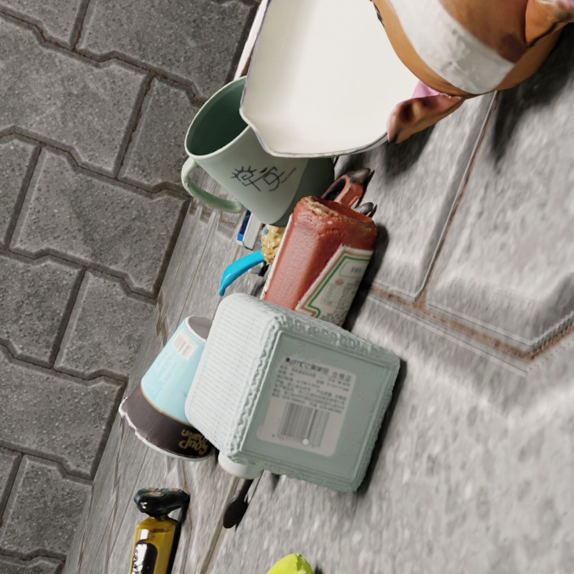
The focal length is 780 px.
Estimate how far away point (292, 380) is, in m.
0.401
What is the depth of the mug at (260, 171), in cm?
64.4
